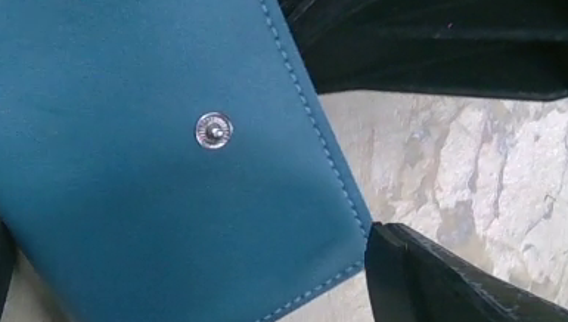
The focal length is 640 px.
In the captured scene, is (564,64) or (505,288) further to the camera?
(564,64)

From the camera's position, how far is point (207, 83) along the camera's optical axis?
0.138 meters

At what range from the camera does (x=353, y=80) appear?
6.05 inches

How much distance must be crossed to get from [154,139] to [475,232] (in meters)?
0.179

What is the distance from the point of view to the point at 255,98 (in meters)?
0.142

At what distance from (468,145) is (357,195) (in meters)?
0.125

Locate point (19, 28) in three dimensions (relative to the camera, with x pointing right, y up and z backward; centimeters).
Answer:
(-5.4, 2.7, -12.3)

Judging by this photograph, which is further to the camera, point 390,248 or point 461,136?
point 461,136

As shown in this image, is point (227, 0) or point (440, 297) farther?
point (227, 0)

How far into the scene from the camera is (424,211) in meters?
0.253

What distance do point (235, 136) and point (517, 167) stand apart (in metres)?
0.187

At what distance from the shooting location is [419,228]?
9.92 inches

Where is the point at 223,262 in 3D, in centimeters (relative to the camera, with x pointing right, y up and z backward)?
(-1.4, -2.3, -14.9)

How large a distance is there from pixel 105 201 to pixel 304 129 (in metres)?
0.048

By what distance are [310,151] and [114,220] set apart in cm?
4.7

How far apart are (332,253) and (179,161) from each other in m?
0.044

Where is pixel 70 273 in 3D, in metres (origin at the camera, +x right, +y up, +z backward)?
(-0.048, -0.025, -0.139)

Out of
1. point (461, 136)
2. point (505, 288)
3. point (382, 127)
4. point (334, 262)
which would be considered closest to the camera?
point (505, 288)

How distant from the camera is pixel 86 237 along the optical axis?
138 millimetres

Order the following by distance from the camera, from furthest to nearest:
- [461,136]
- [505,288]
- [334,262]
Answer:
1. [461,136]
2. [334,262]
3. [505,288]

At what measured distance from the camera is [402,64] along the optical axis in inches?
5.97

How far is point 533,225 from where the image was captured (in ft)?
0.998

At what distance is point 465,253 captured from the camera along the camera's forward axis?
0.894ft
